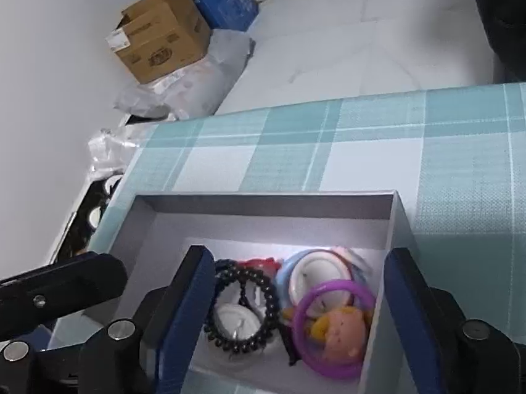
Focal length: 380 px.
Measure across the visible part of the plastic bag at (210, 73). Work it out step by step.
True size ≈ 41.4 cm
Opposite edges: (142, 116), (251, 49)
Apparent size = √((251 - 142)² + (116 - 49)²) = 128 px
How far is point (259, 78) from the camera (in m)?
1.155
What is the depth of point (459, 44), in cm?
91.0
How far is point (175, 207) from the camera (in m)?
0.246
